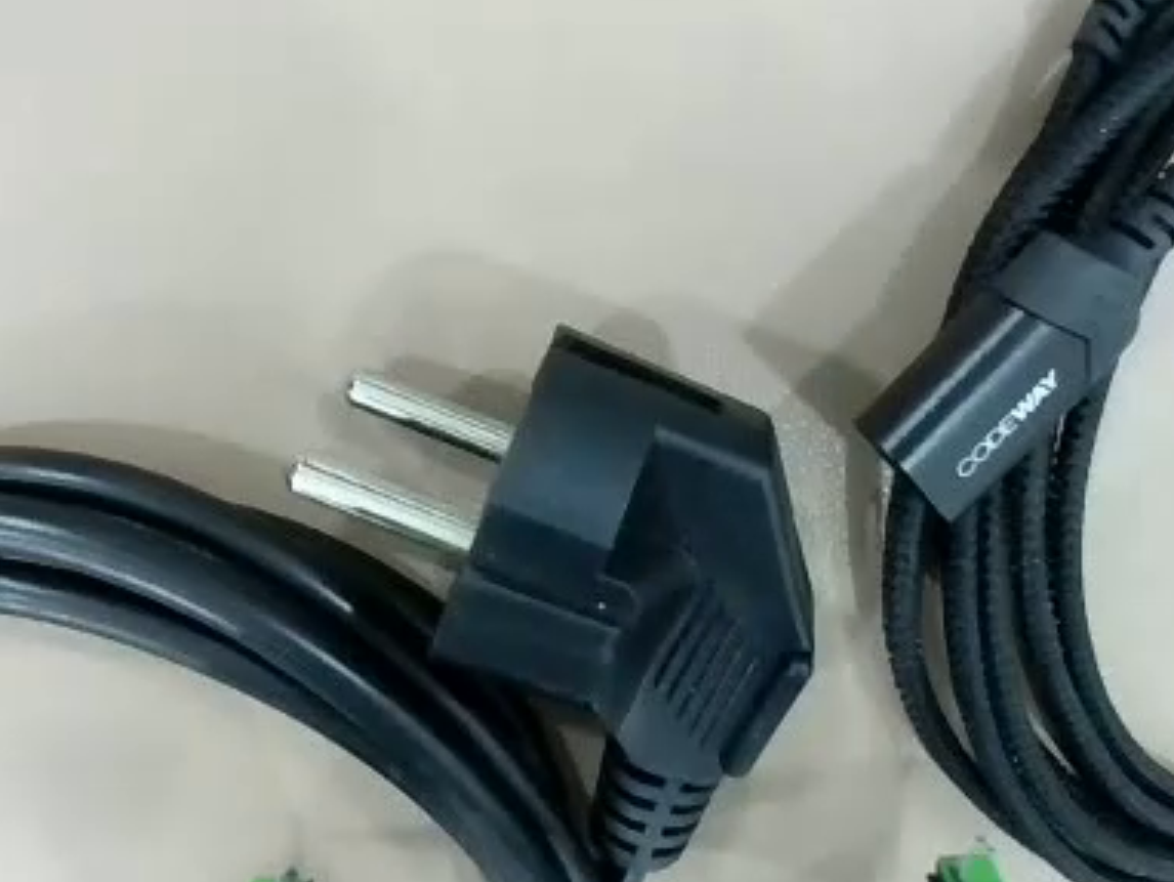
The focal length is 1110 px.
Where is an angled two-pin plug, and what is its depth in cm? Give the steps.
Position in the image: (634, 573)
Opposite edges: (460, 665), (758, 413)
Size in pixels = √((758 − 460)² + (665 − 413)²) = 390 px
True size ≈ 3.7 cm
Distance = focal length × true size ÷ size in pixels = 1110 × 3.7 ÷ 390 = 10.5 cm
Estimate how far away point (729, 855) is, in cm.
15.2
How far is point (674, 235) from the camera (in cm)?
11.8
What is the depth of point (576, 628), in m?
0.103
